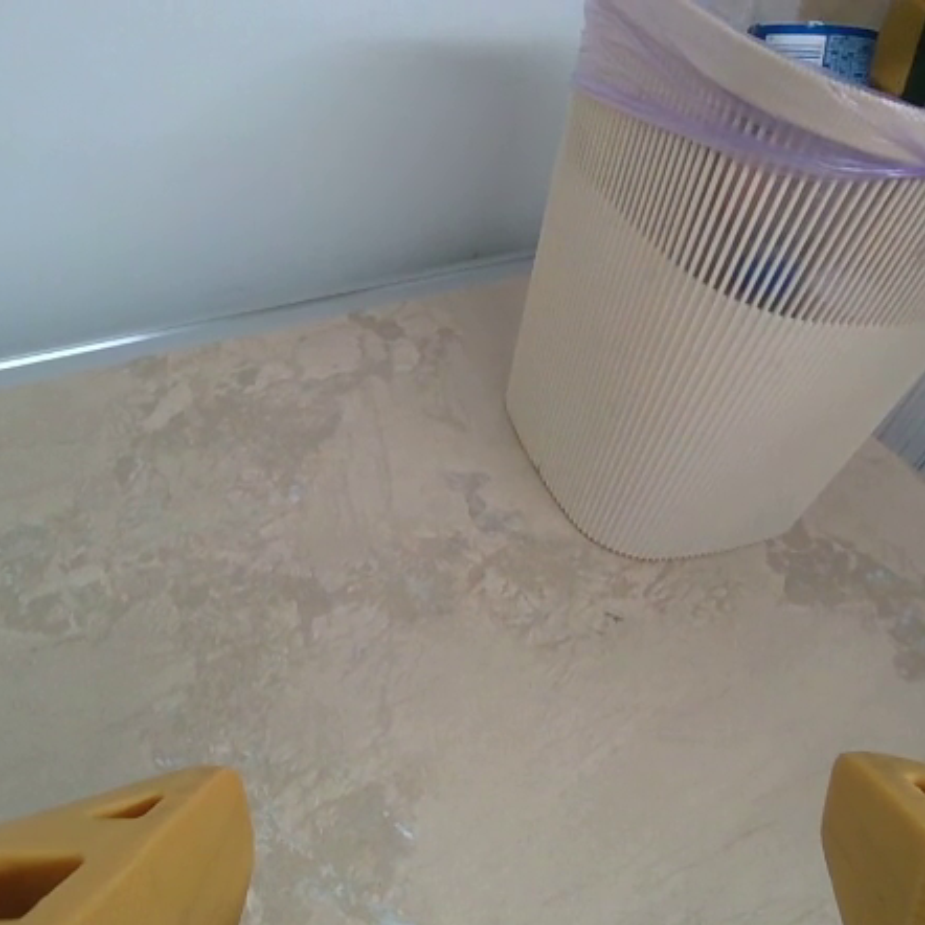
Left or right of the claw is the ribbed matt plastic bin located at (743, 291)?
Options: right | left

right

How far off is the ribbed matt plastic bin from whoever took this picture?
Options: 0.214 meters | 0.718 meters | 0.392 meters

0.392 meters

